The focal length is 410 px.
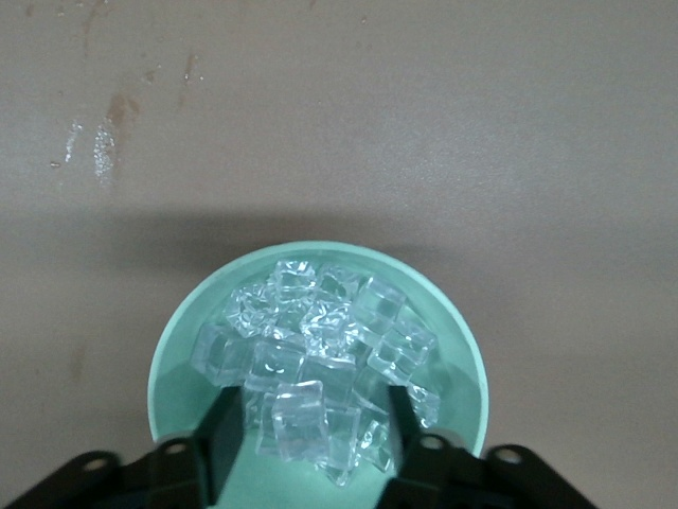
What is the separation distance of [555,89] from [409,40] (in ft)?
0.245

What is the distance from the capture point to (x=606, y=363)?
0.703 ft

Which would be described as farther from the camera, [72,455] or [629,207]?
[72,455]

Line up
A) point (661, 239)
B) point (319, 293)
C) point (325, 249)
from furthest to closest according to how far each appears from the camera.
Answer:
point (661, 239) > point (319, 293) > point (325, 249)

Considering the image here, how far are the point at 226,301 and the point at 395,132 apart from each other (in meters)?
0.113

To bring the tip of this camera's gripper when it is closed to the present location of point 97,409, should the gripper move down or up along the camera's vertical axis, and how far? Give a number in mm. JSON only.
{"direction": "down", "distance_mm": 24}

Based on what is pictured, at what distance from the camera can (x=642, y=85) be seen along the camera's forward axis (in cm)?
19.6

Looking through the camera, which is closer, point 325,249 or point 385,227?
point 325,249

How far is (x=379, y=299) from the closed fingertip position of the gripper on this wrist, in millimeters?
52

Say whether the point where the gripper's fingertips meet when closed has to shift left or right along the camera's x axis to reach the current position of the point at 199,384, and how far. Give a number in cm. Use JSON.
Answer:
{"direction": "left", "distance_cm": 5.4}

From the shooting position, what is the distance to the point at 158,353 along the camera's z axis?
0.160 meters

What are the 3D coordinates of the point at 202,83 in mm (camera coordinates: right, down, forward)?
(-67, -84, 198)

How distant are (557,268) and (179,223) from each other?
0.636ft

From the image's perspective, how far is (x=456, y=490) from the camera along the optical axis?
101 millimetres

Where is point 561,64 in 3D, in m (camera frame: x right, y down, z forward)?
(0.106, -0.092, 0.195)

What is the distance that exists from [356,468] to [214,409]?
9.2 centimetres

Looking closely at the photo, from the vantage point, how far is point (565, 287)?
0.687 feet

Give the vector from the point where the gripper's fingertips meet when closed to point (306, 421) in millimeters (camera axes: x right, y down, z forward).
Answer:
(-6, 19, 32)

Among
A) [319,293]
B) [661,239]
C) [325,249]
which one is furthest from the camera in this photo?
[661,239]

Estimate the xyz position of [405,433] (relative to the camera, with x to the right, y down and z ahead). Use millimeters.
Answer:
(19, 53, 122)

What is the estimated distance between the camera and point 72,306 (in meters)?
0.213

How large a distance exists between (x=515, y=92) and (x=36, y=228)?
0.249 metres

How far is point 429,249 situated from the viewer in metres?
0.208

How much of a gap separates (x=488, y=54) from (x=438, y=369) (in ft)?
0.494

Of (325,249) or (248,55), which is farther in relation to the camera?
(248,55)

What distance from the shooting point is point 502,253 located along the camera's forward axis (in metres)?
0.207

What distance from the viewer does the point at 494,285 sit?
21.0cm
